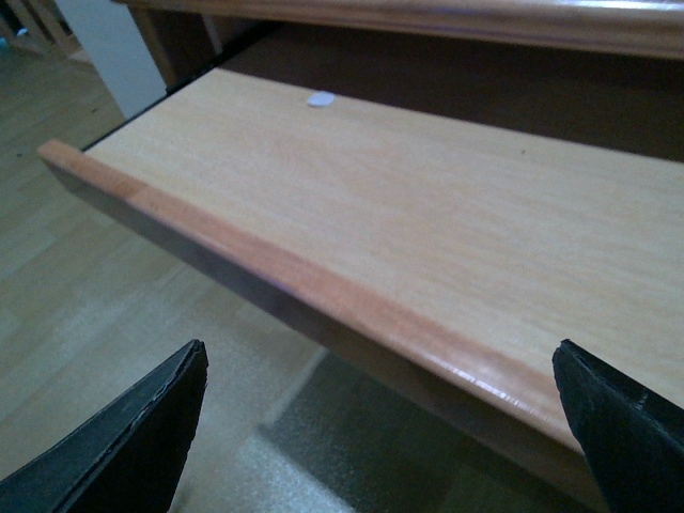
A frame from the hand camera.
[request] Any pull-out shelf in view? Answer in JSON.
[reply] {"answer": true}
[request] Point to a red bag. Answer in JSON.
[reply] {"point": null}
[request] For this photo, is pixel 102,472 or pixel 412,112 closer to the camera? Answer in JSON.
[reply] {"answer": "pixel 102,472"}
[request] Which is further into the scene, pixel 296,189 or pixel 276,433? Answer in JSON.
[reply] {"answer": "pixel 276,433"}
